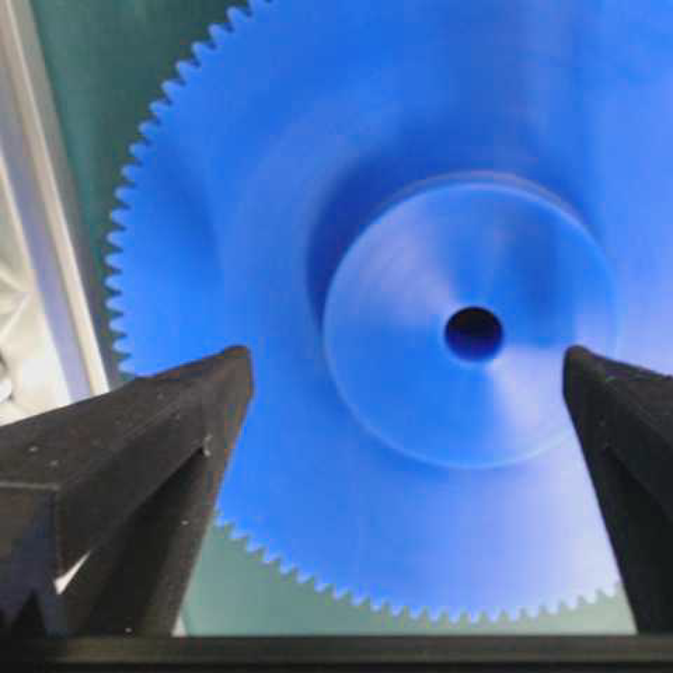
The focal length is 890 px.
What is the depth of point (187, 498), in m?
0.138
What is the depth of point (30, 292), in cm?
17.5
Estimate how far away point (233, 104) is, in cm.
17.6
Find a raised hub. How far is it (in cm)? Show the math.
Pixel: (471, 321)
Edge pixels: (405, 453), (529, 184)
Size in pixels = sqrt((529 - 405)**2 + (453 - 184)**2) = 296 px
True size ~ 6.3 cm
Distance from the camera = focal length * true size / size in pixels = 890 * 6.3 / 296 = 18.9 cm
